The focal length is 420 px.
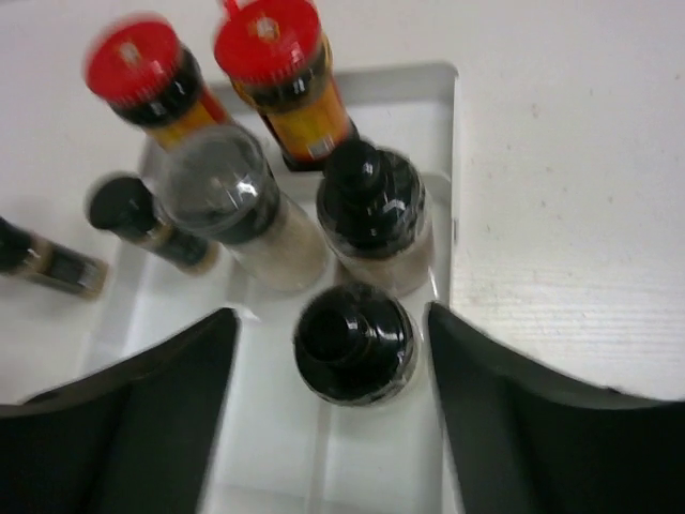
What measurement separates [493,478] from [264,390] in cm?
24.5

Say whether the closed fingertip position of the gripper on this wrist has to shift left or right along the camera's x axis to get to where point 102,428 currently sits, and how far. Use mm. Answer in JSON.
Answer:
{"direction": "left", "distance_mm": 34}

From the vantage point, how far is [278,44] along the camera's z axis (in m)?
0.235

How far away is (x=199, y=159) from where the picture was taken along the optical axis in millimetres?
220

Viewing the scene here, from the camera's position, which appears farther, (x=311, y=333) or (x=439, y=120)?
(x=439, y=120)

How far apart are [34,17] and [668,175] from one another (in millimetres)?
729

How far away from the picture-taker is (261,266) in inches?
11.01

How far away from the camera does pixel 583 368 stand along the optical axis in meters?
0.270

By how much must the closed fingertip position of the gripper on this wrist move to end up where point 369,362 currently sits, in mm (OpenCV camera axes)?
(16, 23, 28)

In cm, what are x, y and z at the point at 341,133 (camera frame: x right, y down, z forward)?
(-0.2, -9.4, 31.0)

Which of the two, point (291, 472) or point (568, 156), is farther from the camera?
point (568, 156)

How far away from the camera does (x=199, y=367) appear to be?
0.370ft

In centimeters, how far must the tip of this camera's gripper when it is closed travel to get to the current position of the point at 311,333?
2.7

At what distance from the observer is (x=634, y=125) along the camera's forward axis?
0.315m

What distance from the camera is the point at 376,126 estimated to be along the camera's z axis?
363 millimetres

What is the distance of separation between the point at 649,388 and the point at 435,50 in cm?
31.4

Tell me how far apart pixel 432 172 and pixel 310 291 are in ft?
0.413

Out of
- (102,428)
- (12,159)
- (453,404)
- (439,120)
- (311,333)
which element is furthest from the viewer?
(12,159)

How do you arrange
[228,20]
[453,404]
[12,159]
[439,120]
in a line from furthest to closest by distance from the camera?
[12,159], [439,120], [228,20], [453,404]

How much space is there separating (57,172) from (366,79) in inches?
13.37

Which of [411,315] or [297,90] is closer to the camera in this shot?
[297,90]

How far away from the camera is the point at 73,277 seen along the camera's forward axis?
13.53 inches

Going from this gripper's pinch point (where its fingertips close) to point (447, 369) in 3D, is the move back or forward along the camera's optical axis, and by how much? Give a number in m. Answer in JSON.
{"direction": "back", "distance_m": 0.027}

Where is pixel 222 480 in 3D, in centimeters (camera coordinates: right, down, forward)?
(-8.6, 15.5, 29.4)

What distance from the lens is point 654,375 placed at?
0.260m

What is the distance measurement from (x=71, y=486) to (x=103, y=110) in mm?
492

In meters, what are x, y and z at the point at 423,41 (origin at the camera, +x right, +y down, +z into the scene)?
(0.073, -0.202, 0.386)
